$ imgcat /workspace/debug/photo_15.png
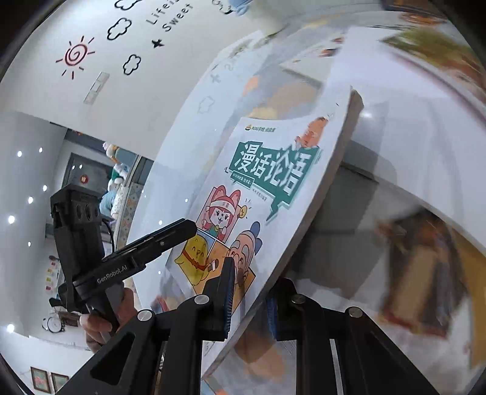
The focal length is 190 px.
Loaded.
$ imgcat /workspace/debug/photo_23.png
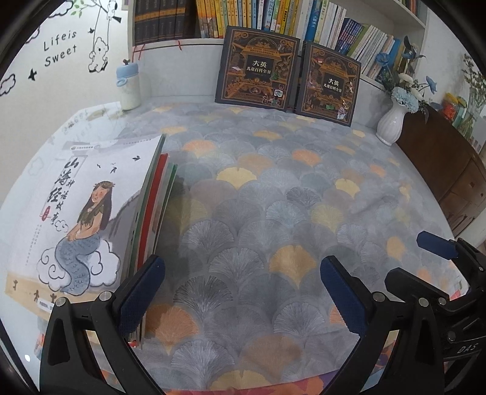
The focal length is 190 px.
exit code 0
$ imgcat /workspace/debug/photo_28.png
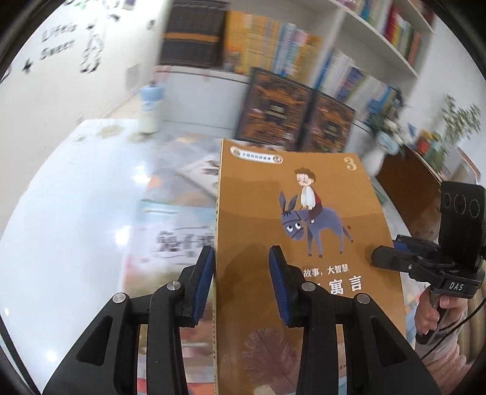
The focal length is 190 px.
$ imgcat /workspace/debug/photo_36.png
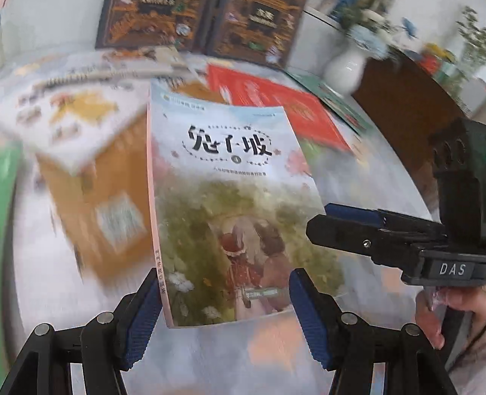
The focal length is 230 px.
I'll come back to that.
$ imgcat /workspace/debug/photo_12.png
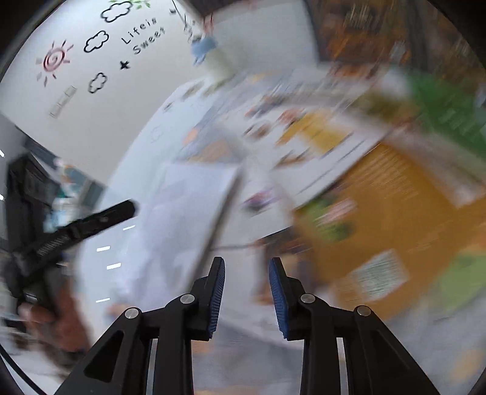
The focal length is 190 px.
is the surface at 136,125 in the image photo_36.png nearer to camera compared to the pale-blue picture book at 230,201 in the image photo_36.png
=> no
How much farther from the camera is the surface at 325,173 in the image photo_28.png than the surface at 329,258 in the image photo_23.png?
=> 72 mm
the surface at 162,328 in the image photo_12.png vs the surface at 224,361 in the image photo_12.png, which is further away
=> the surface at 224,361 in the image photo_12.png
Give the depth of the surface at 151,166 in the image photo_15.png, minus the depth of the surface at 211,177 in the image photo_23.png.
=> 1109 mm
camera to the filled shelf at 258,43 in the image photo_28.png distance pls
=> approximately 423 mm
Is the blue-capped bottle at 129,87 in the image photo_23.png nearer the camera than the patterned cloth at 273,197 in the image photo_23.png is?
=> no
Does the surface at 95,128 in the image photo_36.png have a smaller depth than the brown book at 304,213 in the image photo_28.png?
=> no
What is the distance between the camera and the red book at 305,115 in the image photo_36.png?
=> approximately 354 mm
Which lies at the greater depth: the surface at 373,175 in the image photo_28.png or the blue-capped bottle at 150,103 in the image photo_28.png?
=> the surface at 373,175 in the image photo_28.png
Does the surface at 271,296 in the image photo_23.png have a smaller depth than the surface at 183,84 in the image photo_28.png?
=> yes
